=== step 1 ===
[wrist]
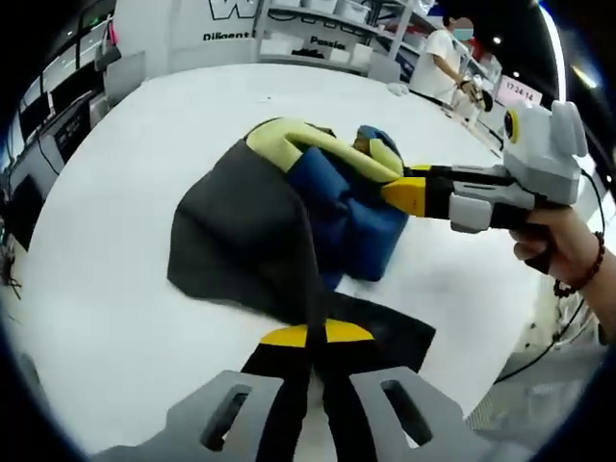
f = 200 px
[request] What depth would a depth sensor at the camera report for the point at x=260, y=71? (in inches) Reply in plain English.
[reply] I'd say 21.0 in.
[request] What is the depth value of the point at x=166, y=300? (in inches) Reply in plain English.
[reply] It's 4.4 in away.
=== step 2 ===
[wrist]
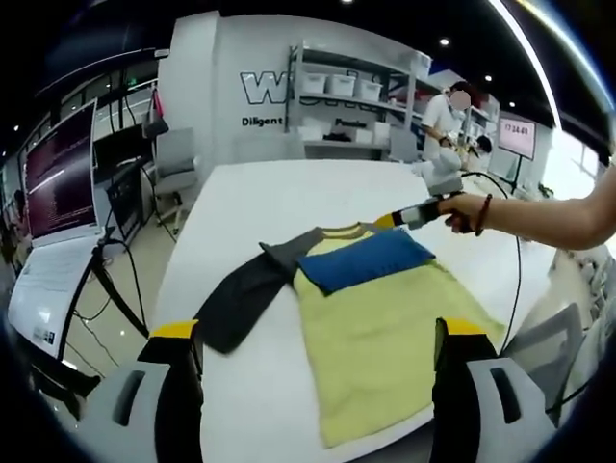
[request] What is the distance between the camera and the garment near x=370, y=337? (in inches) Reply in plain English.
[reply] 10.3 in or so.
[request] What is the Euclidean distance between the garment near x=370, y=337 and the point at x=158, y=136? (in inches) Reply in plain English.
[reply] Just about 96.7 in.
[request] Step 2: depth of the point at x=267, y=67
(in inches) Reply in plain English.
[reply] Roughly 76.4 in.
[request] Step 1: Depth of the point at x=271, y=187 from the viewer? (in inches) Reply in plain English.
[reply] 4.6 in, roughly.
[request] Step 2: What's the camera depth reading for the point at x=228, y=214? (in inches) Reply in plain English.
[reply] Looks like 21.6 in.
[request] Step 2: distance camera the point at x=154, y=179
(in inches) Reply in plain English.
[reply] Close to 64.8 in.
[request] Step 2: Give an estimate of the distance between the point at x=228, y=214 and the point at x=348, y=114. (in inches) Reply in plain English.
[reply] Estimated: 108.4 in.
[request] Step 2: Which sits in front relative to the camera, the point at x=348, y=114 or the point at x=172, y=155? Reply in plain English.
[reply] The point at x=172, y=155 sits closer.
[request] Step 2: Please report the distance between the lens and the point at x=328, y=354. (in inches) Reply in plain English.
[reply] Roughly 9.6 in from the viewpoint.
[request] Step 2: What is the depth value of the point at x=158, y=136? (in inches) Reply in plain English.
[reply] It's about 60.9 in away.
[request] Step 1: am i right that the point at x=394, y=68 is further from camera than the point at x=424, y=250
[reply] yes
